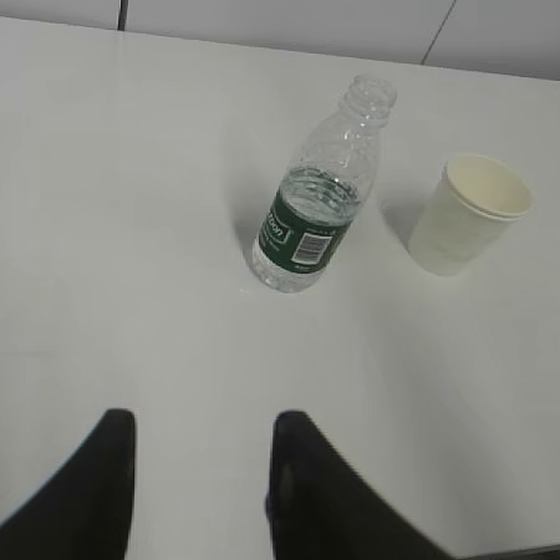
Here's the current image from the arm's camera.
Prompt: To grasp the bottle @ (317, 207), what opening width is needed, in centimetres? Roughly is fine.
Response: 6 cm

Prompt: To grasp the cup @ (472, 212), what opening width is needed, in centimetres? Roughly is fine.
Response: 6 cm

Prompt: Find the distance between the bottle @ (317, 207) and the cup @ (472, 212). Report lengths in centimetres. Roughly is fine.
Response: 14 cm

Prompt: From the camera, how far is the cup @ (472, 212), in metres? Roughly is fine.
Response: 0.46 m

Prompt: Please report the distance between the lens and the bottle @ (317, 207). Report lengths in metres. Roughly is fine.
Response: 0.40 m

